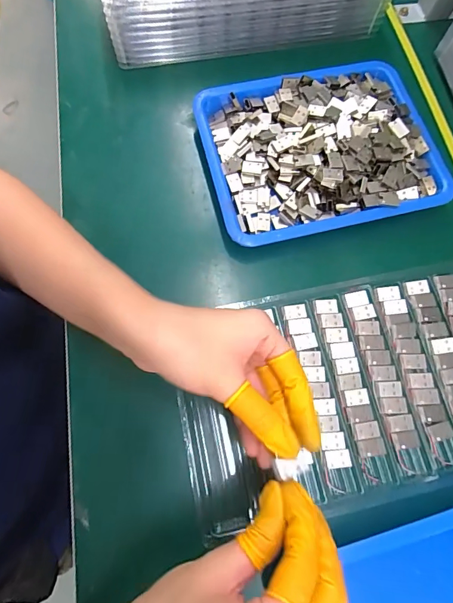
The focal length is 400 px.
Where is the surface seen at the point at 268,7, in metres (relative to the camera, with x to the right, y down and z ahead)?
(0.043, -0.298, 0.367)

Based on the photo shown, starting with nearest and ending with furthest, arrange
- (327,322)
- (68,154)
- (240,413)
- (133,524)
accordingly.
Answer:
(240,413) < (133,524) < (327,322) < (68,154)

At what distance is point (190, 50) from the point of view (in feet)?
1.32

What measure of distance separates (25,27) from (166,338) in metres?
2.05

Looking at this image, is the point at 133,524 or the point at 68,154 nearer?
the point at 133,524

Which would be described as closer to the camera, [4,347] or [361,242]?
[4,347]

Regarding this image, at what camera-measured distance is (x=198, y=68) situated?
41.6 cm

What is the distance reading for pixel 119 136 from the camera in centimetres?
38.3

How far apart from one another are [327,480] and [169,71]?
42.2 cm

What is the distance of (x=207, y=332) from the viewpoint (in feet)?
0.79

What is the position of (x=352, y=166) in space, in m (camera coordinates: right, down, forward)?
(0.114, -0.123, 0.348)

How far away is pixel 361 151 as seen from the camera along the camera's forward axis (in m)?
0.35

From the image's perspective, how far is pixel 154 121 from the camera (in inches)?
15.42

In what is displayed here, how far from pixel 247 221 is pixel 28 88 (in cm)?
189.1

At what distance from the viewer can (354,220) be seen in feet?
1.13

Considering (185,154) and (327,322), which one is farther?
(185,154)

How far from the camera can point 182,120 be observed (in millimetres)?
390

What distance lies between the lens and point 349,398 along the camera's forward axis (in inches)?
12.83

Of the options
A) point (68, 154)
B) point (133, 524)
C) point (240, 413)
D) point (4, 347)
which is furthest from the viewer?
point (68, 154)

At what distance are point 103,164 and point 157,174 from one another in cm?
5.3

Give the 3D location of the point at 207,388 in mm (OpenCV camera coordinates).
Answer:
(-11, 50, 243)

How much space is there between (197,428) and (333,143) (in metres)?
0.27

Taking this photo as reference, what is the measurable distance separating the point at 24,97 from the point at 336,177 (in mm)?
1932
